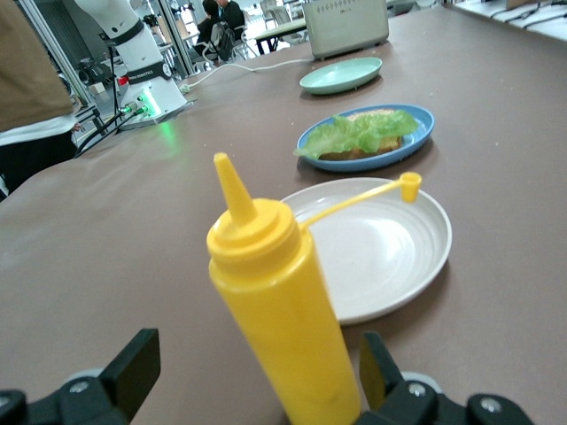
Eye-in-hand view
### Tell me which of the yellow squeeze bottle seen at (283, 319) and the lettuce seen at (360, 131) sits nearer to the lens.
The yellow squeeze bottle

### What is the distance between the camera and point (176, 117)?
1016 mm

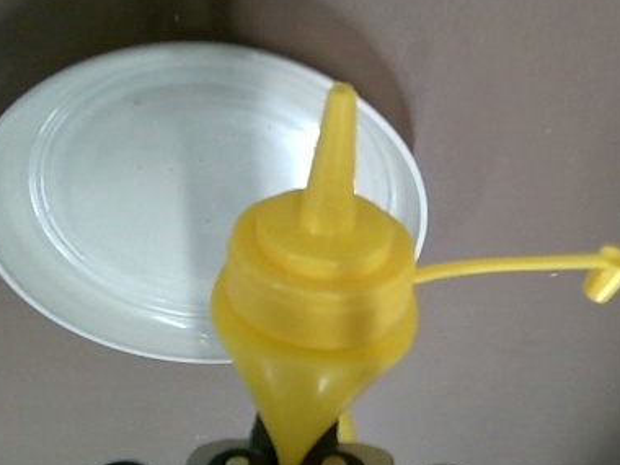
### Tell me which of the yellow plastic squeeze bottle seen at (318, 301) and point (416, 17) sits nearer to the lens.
The yellow plastic squeeze bottle seen at (318, 301)

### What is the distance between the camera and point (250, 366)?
133 mm

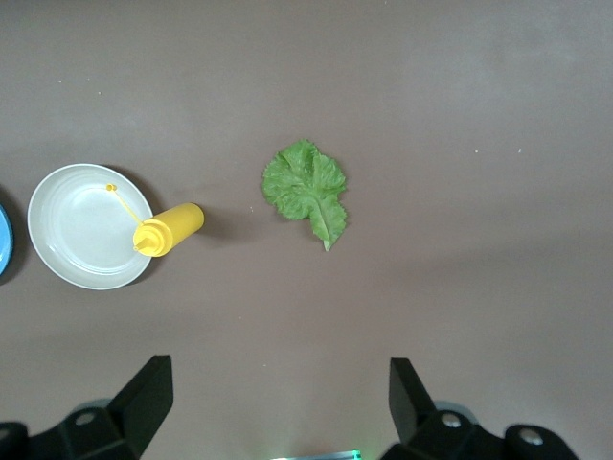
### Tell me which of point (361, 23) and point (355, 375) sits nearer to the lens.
Point (361, 23)

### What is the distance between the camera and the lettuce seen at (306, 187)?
557 mm

